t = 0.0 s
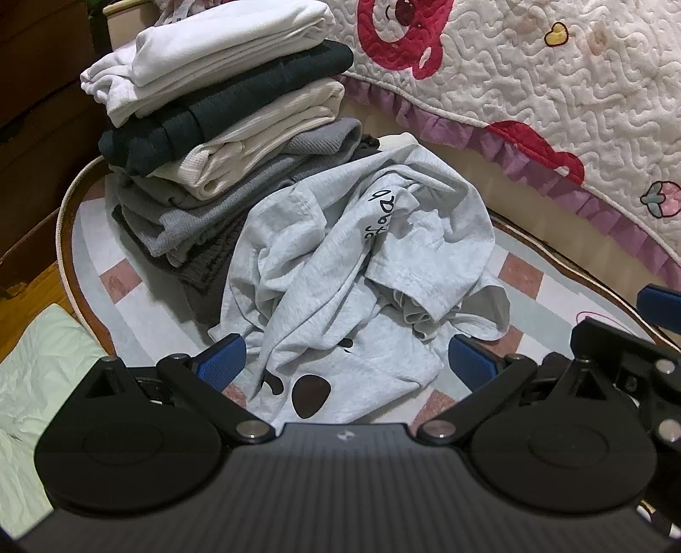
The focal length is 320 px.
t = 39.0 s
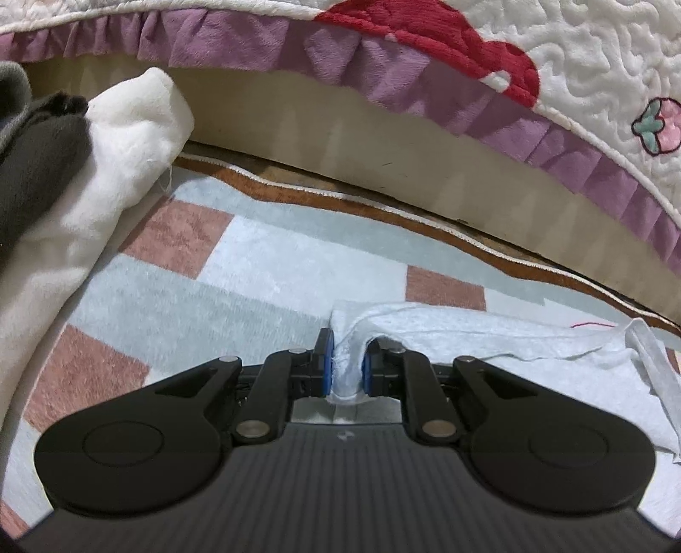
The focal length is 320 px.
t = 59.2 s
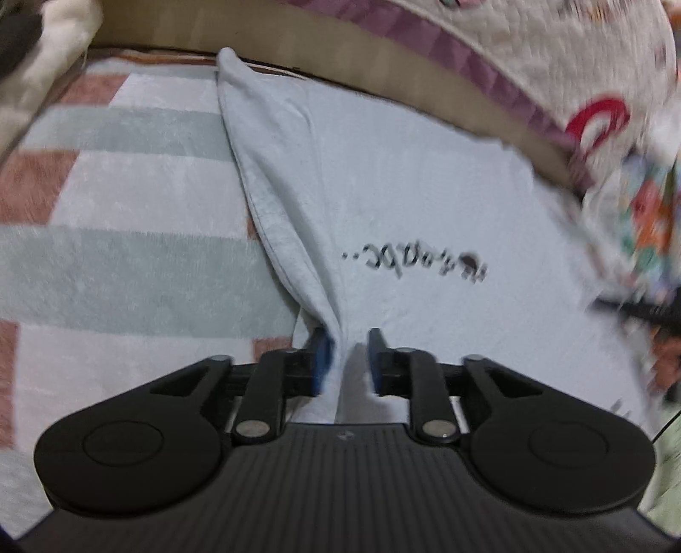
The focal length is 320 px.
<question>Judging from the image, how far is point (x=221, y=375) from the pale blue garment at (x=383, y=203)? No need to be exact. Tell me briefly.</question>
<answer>Estimated: 20 centimeters.</answer>
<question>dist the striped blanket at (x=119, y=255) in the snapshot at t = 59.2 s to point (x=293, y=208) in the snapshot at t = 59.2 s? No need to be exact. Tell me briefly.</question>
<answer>Just about 11 centimeters.</answer>
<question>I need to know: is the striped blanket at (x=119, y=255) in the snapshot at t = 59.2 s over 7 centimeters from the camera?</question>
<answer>yes</answer>
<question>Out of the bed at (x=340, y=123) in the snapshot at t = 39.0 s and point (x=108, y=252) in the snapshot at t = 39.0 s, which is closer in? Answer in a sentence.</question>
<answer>Point (x=108, y=252) in the snapshot at t = 39.0 s is nearer.</answer>
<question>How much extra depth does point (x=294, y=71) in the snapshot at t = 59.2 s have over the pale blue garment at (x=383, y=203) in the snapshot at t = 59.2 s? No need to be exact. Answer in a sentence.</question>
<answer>The gap is 9 centimeters.</answer>
